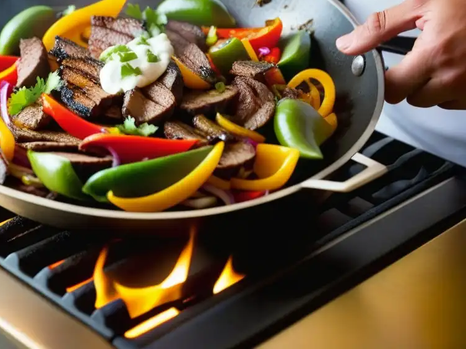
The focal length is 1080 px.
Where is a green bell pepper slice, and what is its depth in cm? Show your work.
Pixel: (144, 175)
Edges: (85, 192), (210, 151)
Size in the image = sqrt((210 - 85)^2 + (192 - 151)^2) = 132 px
True size: about 9.3 cm
Distance from the camera = focal length * true size / size in the image = 1080 * 9.3 / 132 = 76.1 cm
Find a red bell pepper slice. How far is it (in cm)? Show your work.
Pixel: (137, 145)
Edges: (80, 144), (190, 148)
Size in the image = sqrt((190 - 80)^2 + (148 - 144)^2) = 110 px
True size: about 8.2 cm
Distance from the camera = focal length * true size / size in the image = 1080 * 8.2 / 110 = 80.5 cm
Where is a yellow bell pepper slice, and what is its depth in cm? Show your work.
Pixel: (173, 189)
Edges: (124, 210), (221, 156)
Size in the image = sqrt((221 - 124)^2 + (210 - 156)^2) = 111 px
True size: about 7.7 cm
Distance from the camera = focal length * true size / size in the image = 1080 * 7.7 / 111 = 74.9 cm
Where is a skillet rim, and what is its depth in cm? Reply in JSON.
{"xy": [122, 213], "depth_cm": 72.0}
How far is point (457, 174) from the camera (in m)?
0.89
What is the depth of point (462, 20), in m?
0.82
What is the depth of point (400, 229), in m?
0.81
